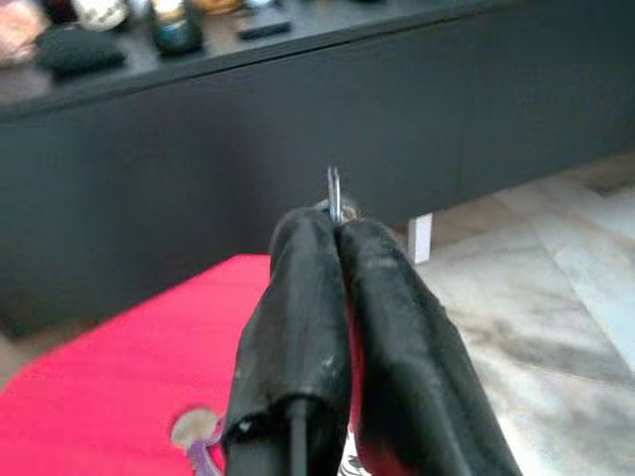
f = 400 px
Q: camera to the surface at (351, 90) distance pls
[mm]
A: Roughly 541 mm.
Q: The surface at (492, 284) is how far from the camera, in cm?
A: 87.8 cm.
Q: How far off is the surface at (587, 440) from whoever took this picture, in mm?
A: I'd estimate 616 mm.
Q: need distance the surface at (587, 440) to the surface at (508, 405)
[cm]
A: 11.5 cm or so.
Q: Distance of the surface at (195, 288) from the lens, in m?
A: The depth is 0.351 m.
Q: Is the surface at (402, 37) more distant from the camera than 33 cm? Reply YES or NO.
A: YES
